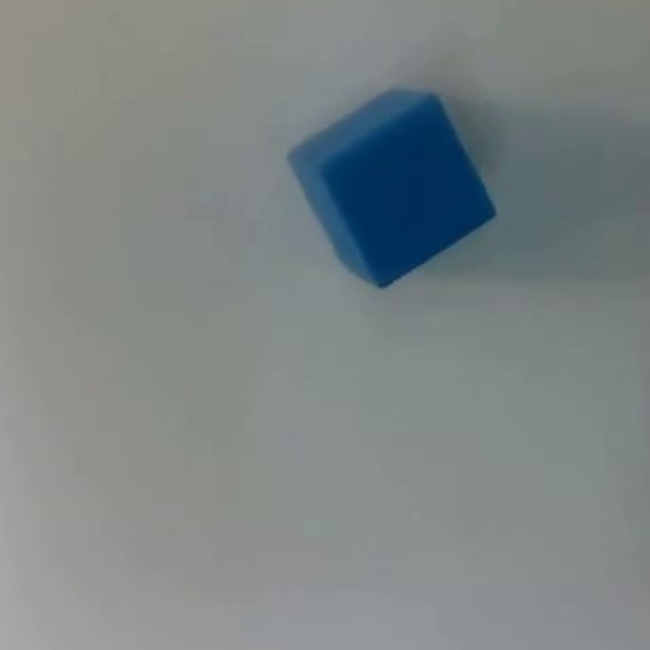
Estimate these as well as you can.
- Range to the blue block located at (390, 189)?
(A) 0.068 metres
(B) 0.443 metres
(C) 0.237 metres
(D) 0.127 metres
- (C)
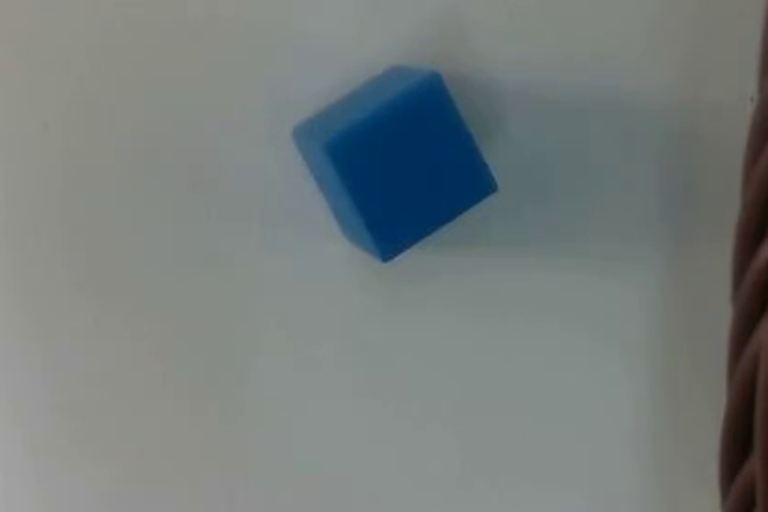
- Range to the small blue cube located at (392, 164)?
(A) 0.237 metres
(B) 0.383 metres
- (A)
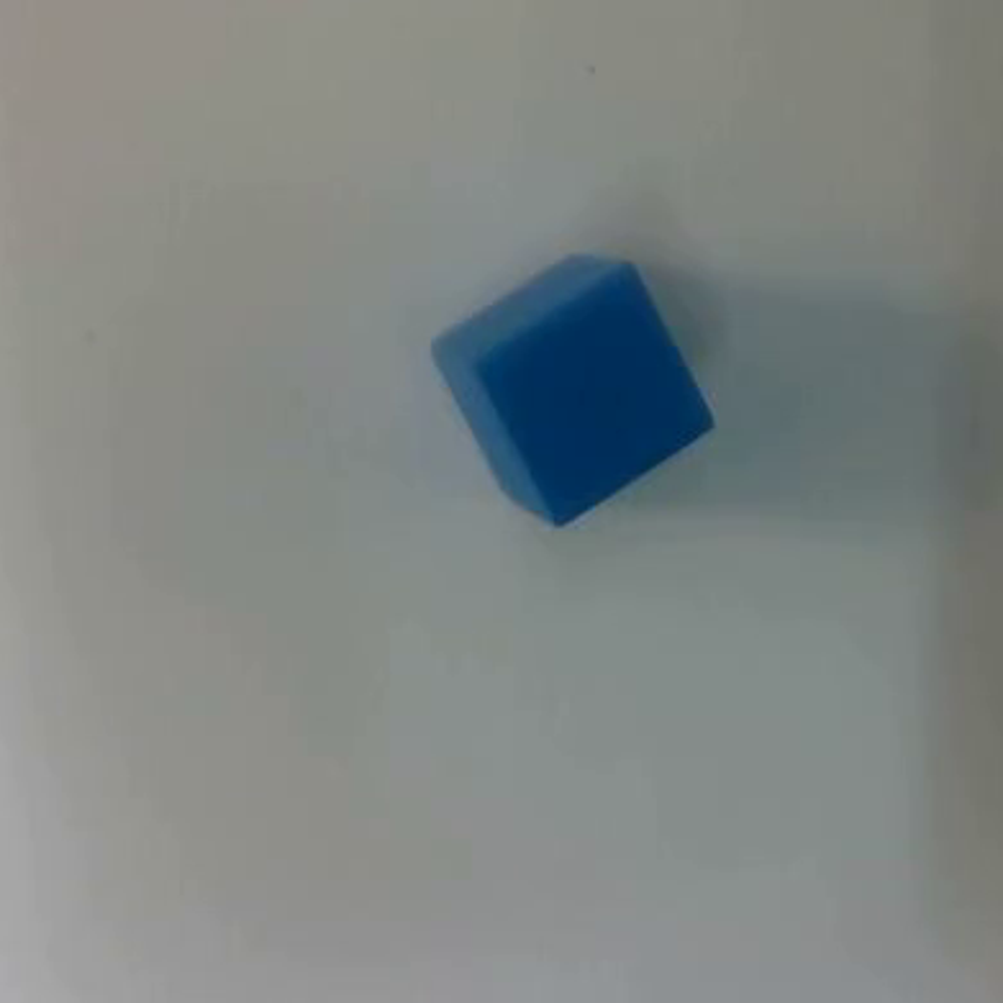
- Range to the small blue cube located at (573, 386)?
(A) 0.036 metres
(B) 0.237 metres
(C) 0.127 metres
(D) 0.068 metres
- (B)
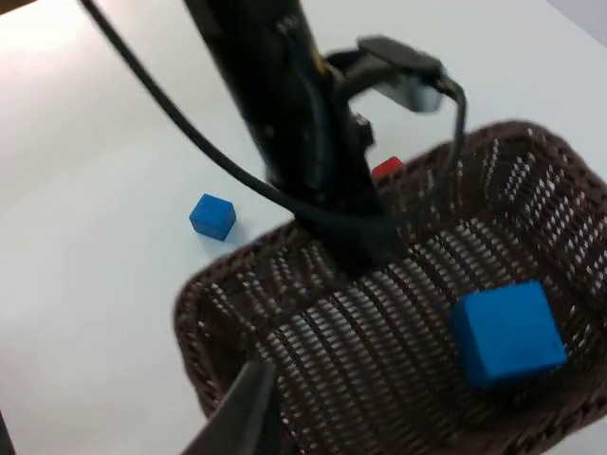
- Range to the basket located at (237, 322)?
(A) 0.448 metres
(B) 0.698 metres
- (A)
